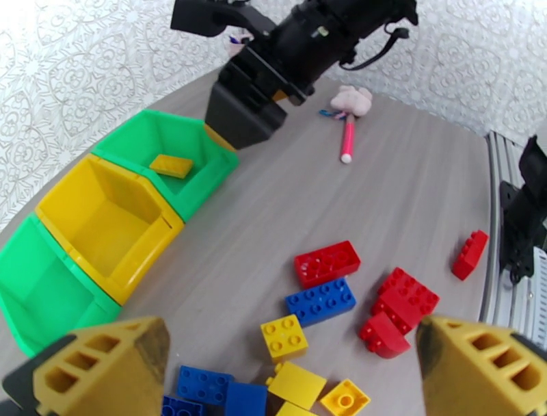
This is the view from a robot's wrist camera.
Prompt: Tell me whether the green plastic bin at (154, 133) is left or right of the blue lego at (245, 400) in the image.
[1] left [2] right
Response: 1

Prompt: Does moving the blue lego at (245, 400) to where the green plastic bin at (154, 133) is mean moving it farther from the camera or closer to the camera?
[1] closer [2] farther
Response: 2

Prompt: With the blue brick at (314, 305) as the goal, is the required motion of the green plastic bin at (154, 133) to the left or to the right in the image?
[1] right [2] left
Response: 1

